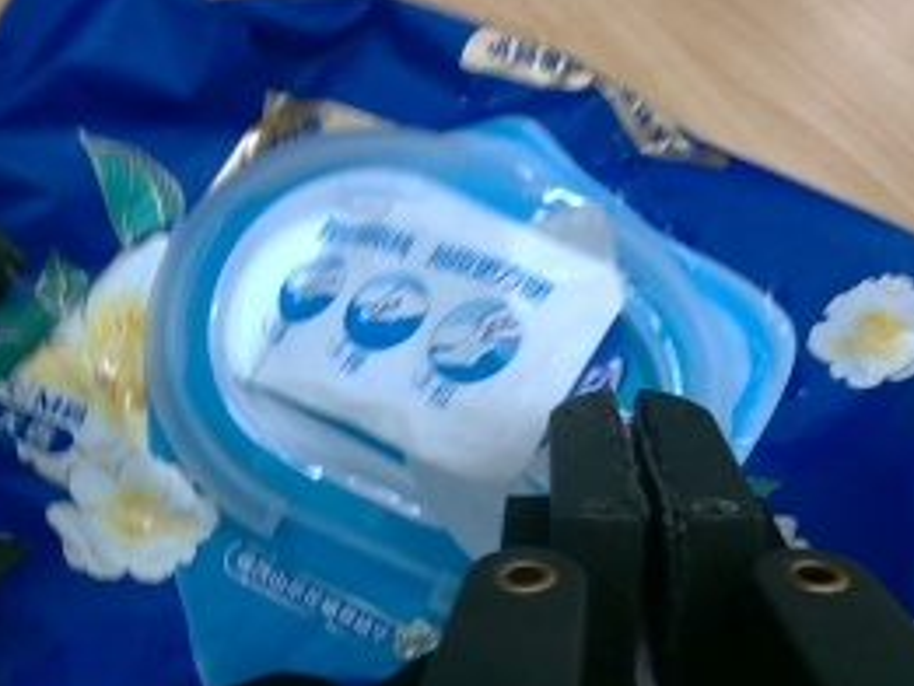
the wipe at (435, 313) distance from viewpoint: 13cm
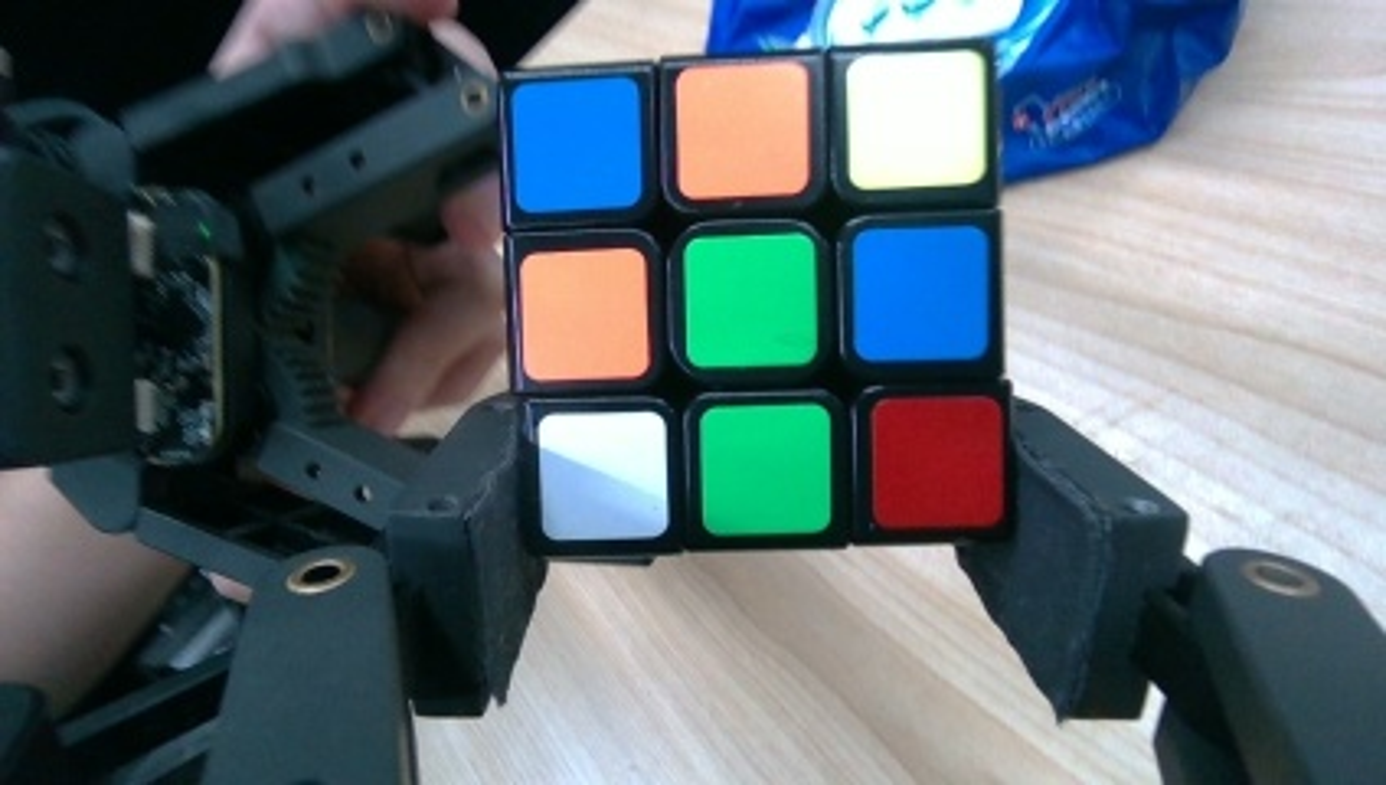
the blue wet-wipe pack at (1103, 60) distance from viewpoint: 20cm
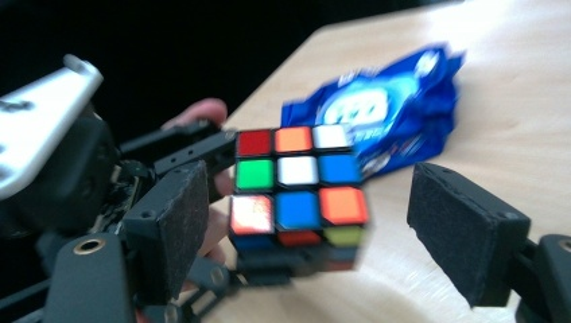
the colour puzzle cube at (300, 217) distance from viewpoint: 11cm
